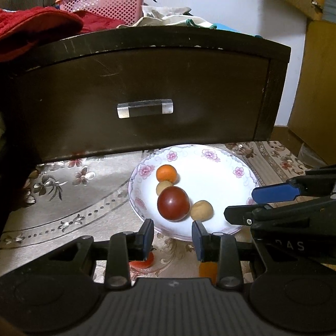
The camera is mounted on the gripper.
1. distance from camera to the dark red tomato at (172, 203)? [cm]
21.7
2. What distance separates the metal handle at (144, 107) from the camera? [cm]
29.0
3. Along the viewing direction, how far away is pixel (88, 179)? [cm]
30.5
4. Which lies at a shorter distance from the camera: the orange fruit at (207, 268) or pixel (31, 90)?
orange fruit at (207, 268)
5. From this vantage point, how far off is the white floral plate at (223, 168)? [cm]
29.9
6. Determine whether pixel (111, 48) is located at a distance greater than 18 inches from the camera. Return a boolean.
False
